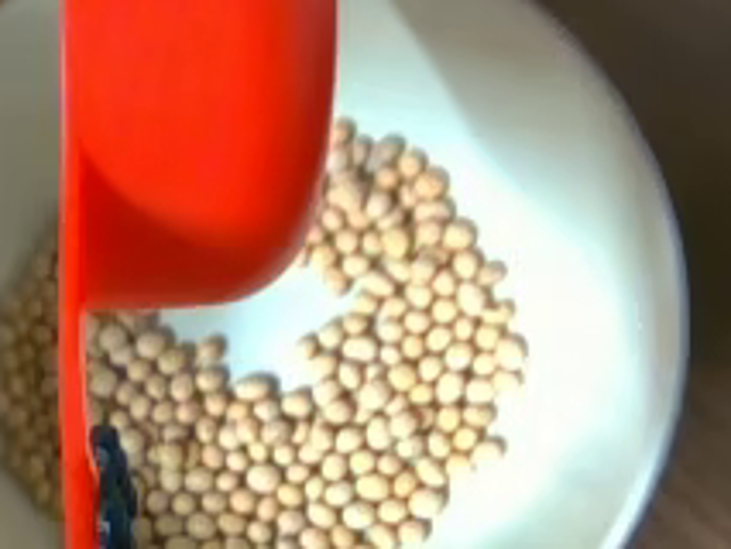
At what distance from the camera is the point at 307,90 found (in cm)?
11.8

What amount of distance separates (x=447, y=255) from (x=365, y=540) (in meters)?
0.071

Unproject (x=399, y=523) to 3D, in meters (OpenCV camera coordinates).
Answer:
(0.007, 0.058, 0.268)

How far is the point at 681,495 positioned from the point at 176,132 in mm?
231

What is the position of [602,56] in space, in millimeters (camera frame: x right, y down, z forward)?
(62, -60, 337)

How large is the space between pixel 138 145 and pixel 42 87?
15.9 cm

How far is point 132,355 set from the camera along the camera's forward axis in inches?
10.88

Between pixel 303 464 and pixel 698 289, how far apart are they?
0.118m

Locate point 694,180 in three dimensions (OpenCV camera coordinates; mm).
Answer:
(83, -25, 328)

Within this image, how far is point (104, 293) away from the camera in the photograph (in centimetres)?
11.5

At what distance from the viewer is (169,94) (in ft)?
0.363

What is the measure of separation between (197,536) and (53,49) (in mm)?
121

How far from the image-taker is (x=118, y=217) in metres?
0.111

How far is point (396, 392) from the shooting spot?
0.893ft

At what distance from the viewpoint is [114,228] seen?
0.365 ft

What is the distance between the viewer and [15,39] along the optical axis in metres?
0.242

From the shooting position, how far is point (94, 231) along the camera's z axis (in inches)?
4.36
